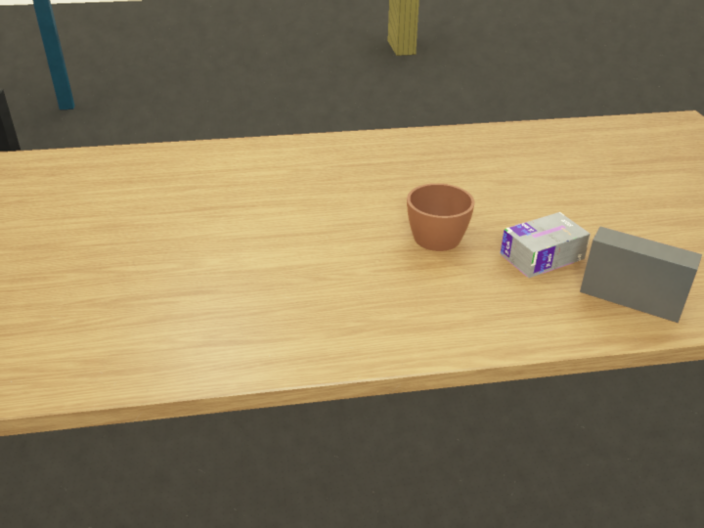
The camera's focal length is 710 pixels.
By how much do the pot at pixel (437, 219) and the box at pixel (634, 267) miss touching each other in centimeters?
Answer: 18.3
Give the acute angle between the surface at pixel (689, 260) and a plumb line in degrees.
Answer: 90
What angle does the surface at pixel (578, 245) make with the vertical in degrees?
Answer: 0
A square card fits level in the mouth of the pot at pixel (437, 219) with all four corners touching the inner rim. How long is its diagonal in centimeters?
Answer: 9.4
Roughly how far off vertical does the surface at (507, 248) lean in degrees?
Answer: 0
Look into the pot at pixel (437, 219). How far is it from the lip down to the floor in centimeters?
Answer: 6.7
